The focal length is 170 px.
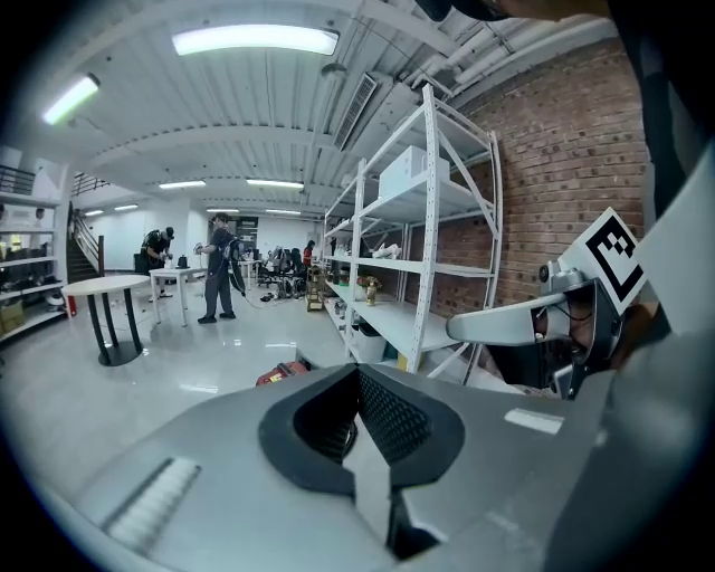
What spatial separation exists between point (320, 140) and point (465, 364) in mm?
3214

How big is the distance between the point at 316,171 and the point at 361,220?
286.4 centimetres

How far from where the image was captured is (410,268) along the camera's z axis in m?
0.769

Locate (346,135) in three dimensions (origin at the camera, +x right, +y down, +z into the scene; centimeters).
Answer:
(-11.5, -188.3, 174.5)

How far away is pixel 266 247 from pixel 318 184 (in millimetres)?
2676

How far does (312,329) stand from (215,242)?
1.831 metres

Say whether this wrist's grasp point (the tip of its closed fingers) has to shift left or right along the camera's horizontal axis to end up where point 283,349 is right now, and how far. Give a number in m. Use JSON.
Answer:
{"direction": "left", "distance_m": 0.806}

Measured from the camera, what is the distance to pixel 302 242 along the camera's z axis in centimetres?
566.5

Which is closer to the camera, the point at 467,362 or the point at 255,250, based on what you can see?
the point at 467,362

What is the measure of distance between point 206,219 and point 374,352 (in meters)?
7.059

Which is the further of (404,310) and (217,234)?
(217,234)

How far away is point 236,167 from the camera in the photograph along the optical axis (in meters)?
2.821

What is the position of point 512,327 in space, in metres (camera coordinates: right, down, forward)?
(0.121, 0.034, 0.102)

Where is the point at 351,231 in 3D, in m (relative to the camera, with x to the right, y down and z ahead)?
(-0.073, -0.811, 2.571)

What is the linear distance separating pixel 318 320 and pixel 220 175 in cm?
425.0

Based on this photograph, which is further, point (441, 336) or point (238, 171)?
point (238, 171)

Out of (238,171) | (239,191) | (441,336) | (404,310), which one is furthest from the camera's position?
(239,191)

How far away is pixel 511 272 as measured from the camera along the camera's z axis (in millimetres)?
838

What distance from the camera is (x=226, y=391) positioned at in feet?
3.150

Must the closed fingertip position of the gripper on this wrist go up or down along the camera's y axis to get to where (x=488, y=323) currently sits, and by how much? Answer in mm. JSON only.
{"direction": "up", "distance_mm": 20}

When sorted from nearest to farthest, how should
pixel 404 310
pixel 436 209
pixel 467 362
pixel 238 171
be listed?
pixel 436 209 < pixel 467 362 < pixel 404 310 < pixel 238 171

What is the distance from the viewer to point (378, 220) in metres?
1.595

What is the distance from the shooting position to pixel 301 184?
322.5 centimetres

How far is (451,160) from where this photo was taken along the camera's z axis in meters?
1.009

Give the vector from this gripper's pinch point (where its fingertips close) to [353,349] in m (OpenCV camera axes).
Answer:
(-0.031, 0.561, 1.417)

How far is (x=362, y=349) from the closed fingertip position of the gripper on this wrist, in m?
1.303

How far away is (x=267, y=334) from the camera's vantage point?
1.975 meters
